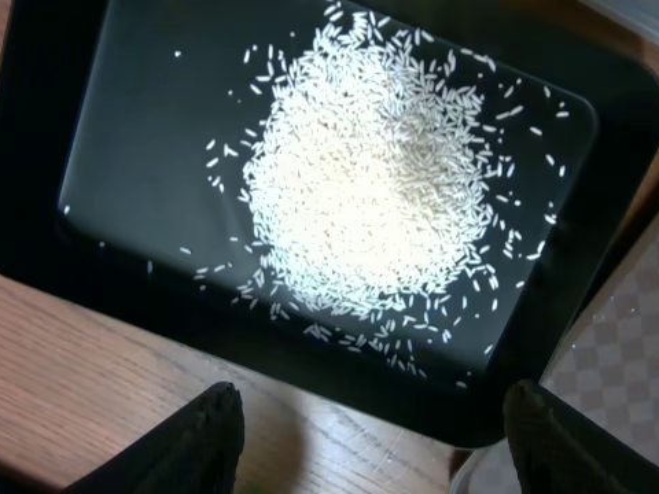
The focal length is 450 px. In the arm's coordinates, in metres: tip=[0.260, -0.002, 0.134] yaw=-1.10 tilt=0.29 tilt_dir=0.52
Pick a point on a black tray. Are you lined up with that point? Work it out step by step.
Black tray: pixel (29, 244)
Spot straight below the gripper: (372, 268)
Offset right in the picture ≈ -0.172 m
Offset up in the picture ≈ 0.012 m
Picture right, in the arm's axes = (cos(yaw), sin(yaw)) = (cos(-1.10), sin(-1.10)) = (0.454, -0.891)
Picture up, in the arm's axes = (-sin(yaw), cos(yaw)) = (0.891, 0.454)
Move = offset right × picture right + offset up × picture up = -0.172 × (0.454, -0.891) + 0.012 × (0.891, 0.454) = (-0.067, 0.159) m
Goal = tip + move = (0.260, -0.002) + (-0.067, 0.159) = (0.193, 0.157) m
Length of the move = √((-0.067)² + 0.159²) = 0.173 m
Lined up (within 0.02 m)? 0.173 ≥ 0.02, so no
